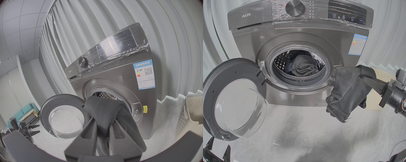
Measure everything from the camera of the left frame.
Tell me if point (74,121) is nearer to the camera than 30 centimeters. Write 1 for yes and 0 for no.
0

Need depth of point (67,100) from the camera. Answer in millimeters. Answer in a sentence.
From where the picture was taken, point (67,100) is about 439 millimeters away.

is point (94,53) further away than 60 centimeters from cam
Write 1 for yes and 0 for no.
0

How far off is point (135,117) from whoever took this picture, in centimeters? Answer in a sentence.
Point (135,117) appears at a camera distance of 32.4 centimeters.

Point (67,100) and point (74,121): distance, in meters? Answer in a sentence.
Point (67,100) and point (74,121) sit about 0.216 meters from each other.

